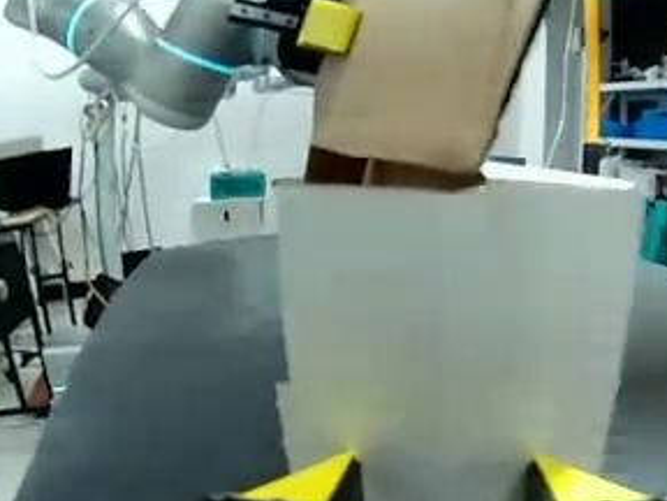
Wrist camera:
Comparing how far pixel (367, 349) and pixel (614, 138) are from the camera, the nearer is pixel (367, 349).
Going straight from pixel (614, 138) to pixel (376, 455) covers 358 cm.
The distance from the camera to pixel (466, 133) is 9 cm.
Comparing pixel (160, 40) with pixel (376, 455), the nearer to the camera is pixel (376, 455).
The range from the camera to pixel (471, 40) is 10 cm.
